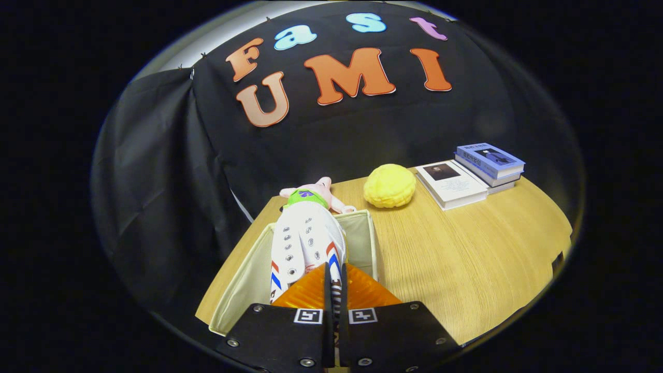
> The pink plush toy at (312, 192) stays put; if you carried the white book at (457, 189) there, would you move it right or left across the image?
left
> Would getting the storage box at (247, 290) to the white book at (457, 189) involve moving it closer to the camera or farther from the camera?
farther
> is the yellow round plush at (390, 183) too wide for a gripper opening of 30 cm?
No
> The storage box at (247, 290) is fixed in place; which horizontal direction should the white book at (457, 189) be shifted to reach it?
left
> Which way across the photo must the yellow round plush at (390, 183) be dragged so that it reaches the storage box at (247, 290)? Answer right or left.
left
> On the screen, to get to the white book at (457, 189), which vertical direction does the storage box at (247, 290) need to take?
up
